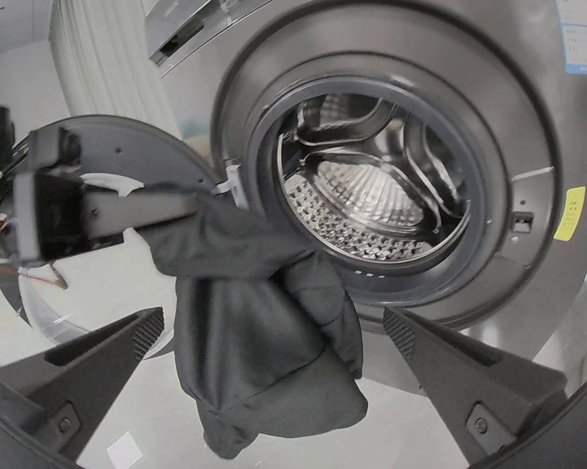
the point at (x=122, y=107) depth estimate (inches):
48.9
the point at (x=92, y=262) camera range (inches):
12.2
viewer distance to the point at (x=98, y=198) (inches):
4.6
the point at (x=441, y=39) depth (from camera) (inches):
5.3
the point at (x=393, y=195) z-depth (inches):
22.4
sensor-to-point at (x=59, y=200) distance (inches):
3.9
